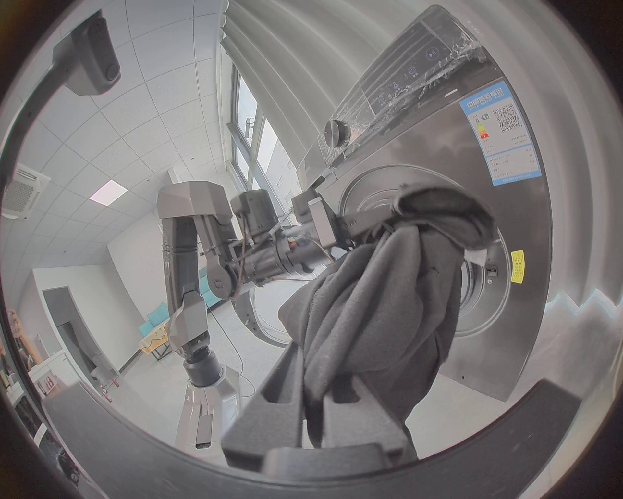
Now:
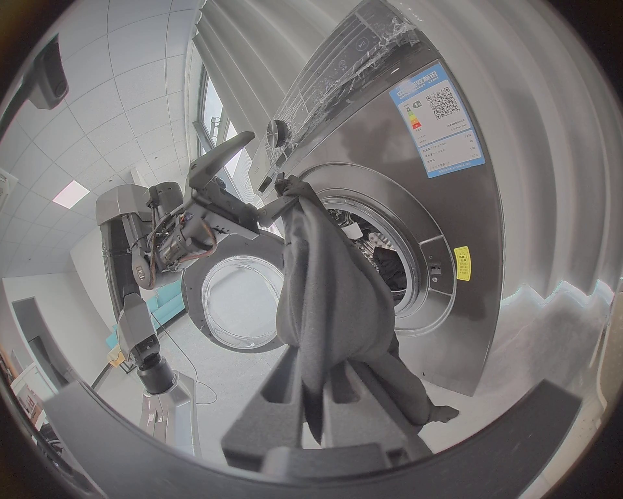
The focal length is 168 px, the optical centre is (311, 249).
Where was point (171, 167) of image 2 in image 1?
[207, 167]
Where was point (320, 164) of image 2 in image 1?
[383, 165]
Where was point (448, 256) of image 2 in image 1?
[504, 259]
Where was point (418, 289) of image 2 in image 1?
[472, 291]
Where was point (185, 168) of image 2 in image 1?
[221, 169]
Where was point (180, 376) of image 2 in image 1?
[226, 369]
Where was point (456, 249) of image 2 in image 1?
[512, 253]
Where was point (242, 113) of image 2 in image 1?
[281, 114]
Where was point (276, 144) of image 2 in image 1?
[336, 144]
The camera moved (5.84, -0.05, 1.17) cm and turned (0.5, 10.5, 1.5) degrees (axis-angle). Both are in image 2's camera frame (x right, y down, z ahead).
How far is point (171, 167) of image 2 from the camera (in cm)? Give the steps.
Same point in image 1: (207, 167)
Lens distortion: too large to triangulate
Depth ~ 264.2 cm
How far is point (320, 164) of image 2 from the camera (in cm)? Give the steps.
Same point in image 1: (383, 165)
Lens distortion: too large to triangulate
Depth ~ 28.0 cm
